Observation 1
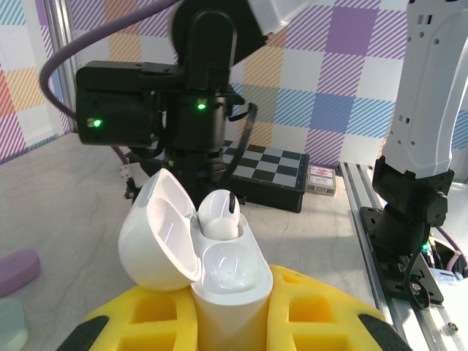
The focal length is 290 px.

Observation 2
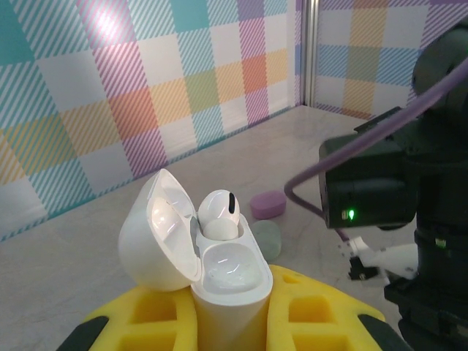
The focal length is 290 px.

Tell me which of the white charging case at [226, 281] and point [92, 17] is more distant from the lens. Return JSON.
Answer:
{"answer": "point [92, 17]"}
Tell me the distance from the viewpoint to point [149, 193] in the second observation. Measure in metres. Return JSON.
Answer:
{"answer_m": 0.076}
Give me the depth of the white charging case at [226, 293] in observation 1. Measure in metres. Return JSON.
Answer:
{"answer_m": 0.066}
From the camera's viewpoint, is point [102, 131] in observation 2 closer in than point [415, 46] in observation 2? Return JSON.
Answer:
{"answer": true}
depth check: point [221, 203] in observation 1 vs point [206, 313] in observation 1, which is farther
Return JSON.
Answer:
{"answer": "point [221, 203] in observation 1"}
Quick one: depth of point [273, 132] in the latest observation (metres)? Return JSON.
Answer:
{"answer_m": 0.731}
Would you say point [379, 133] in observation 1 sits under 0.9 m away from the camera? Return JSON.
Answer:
{"answer": true}
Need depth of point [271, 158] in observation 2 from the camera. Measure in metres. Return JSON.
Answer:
{"answer_m": 0.623}
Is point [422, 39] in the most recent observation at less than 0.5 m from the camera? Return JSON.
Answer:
{"answer": false}
